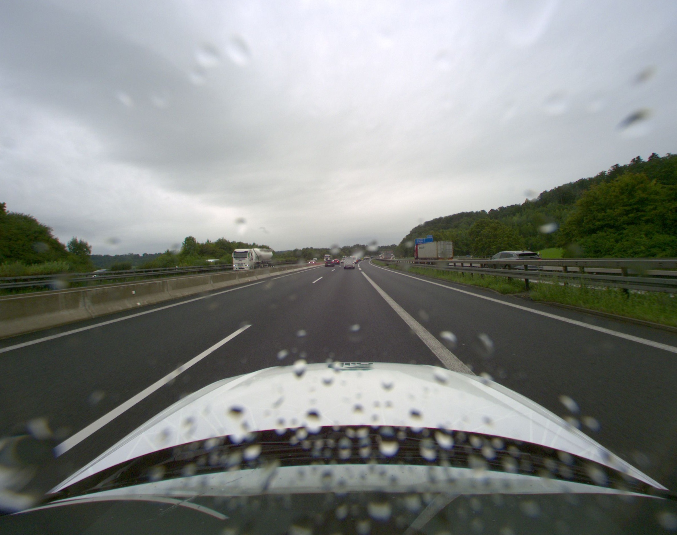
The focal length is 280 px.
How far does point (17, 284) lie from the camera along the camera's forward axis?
1981cm

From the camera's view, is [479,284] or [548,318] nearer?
[548,318]

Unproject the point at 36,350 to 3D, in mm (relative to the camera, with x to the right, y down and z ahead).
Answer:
(-5608, 1514, 5376)

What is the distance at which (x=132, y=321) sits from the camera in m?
7.53

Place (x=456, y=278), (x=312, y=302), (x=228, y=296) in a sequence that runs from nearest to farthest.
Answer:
(x=312, y=302) → (x=228, y=296) → (x=456, y=278)

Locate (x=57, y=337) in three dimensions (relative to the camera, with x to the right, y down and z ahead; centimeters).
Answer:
(-594, 146, 610)

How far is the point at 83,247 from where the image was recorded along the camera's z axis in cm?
5284

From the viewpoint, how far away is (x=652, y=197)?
23033mm

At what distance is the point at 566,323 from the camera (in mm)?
6097

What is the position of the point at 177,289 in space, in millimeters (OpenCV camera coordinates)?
(-6944, 910, 12168)

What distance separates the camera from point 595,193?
91.9 ft

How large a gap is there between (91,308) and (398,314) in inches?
344

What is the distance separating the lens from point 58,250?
154 feet

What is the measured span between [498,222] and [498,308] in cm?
6161

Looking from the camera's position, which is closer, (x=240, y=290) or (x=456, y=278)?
(x=240, y=290)

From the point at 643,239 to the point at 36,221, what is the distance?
256ft

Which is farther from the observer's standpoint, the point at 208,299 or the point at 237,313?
the point at 208,299

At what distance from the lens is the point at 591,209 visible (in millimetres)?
29703

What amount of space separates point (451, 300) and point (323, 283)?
9.54 metres

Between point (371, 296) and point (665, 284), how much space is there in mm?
8056

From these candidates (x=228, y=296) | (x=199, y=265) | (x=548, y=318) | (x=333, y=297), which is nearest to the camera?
(x=548, y=318)

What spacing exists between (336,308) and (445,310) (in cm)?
325

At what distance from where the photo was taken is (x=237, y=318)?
25.0 feet
